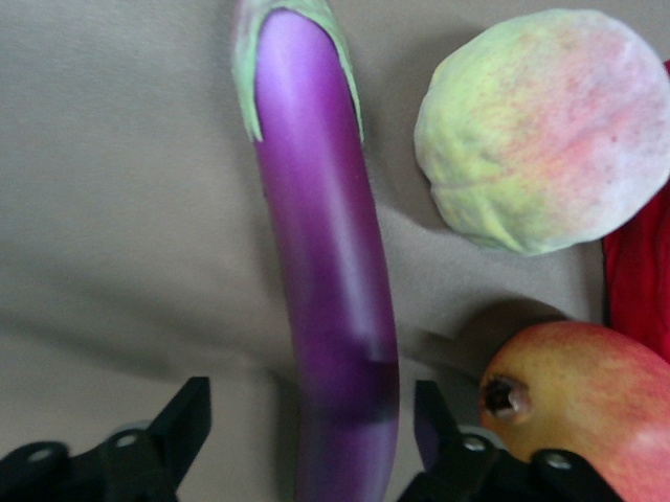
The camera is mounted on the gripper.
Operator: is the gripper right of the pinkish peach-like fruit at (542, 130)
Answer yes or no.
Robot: No
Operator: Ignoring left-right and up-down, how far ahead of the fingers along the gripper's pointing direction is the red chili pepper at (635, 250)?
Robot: Approx. 0.9 centimeters
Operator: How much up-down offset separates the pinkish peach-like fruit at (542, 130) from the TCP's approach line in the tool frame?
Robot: 10.0 centimeters up
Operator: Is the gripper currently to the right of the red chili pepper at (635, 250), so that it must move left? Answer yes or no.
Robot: No
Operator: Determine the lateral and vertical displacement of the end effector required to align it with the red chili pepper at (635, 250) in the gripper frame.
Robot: 13.4 centimeters right and 6.4 centimeters up
